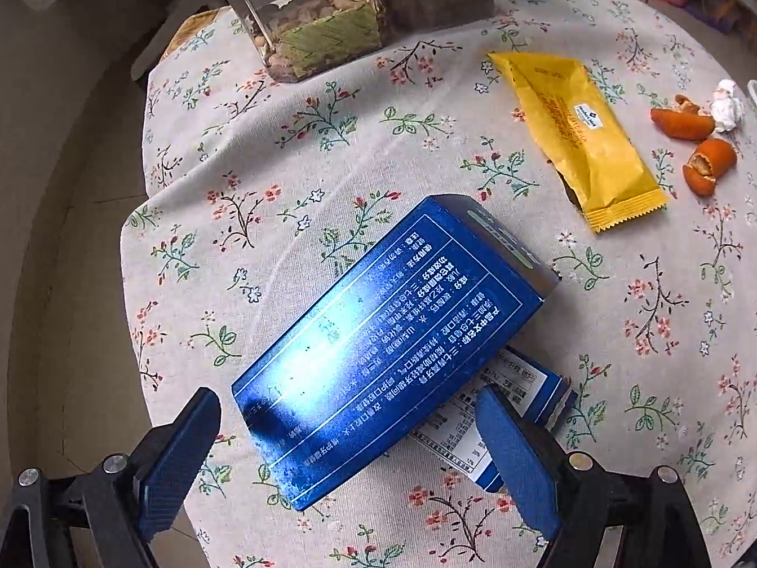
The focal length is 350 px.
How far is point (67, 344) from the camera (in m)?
0.586
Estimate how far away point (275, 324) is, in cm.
17.7
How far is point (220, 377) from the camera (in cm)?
17.8
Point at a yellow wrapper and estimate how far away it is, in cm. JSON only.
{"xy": [572, 122], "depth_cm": 15.1}
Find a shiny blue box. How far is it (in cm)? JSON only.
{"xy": [418, 315], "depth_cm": 10.8}
